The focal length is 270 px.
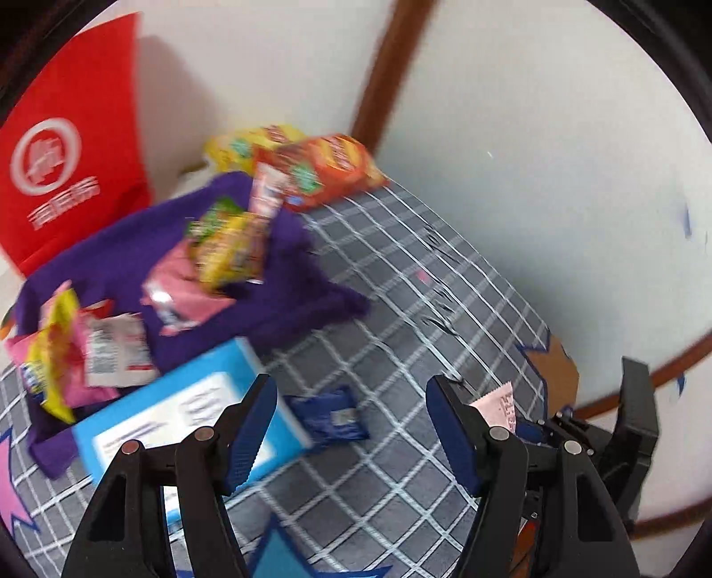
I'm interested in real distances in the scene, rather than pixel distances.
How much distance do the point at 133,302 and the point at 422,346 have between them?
0.998 ft

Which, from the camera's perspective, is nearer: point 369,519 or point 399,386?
point 369,519

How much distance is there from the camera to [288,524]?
0.159m

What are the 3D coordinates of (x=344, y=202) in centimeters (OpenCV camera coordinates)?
(-0.9, -15.1, 36.6)

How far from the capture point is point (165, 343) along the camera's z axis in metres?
0.203

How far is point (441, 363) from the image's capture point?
27.0 centimetres

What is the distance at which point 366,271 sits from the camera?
307mm

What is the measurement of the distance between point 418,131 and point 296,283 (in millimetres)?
457

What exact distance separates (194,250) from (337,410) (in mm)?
185

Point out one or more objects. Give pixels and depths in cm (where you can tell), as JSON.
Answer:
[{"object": "grey checked worktop", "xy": [400, 311], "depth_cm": 29.1}, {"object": "red paper bag", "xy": [75, 146]}, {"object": "light blue tissue pack", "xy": [196, 400], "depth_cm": 14.3}, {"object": "purple cloth", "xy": [285, 307]}, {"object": "orange chip bag", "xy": [329, 173], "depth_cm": 33.1}, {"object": "small dark blue packet", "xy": [331, 415], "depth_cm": 20.0}]

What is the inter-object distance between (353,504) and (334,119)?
2.149 ft

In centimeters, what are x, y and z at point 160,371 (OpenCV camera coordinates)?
(-16.5, 5.4, 19.0)

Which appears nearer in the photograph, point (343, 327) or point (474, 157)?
point (343, 327)

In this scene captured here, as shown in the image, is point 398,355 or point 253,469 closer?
point 253,469

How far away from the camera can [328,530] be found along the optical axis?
163 mm

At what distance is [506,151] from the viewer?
0.372 metres

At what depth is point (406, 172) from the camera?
0.559 m

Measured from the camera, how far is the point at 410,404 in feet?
0.786
